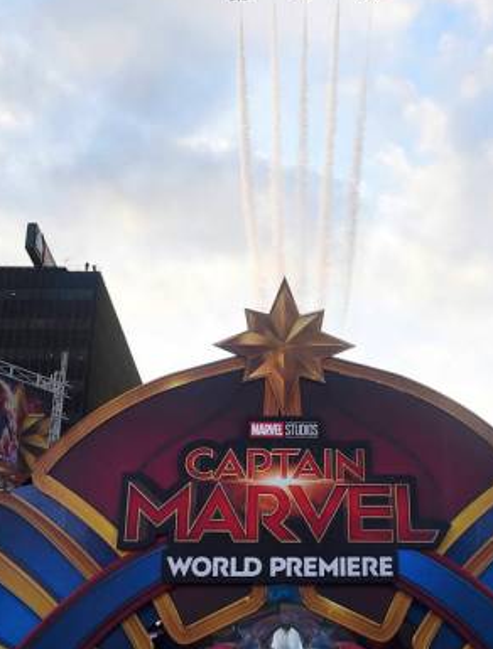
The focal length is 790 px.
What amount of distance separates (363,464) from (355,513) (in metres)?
0.82

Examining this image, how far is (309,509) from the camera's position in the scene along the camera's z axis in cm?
1219

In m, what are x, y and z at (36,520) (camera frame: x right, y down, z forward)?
(-3.21, 3.01, 12.11)

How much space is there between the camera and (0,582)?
11668mm

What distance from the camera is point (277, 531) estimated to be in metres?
12.0

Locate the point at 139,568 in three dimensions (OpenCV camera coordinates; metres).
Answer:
(-1.60, 3.67, 11.76)

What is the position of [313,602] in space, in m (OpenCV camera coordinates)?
(1.01, 4.21, 11.74)

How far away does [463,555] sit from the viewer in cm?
1177

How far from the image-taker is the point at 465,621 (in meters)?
11.2

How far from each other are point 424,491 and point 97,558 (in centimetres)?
517

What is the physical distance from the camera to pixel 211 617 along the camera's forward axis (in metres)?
11.5

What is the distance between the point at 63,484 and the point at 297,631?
7567 mm

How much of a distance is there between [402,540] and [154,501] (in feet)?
12.7

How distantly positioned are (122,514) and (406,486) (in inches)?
175

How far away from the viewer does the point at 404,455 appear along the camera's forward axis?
1266 centimetres

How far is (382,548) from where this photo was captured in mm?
11785

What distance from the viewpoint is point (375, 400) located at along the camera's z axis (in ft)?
43.0

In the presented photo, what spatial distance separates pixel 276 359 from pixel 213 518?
2817mm
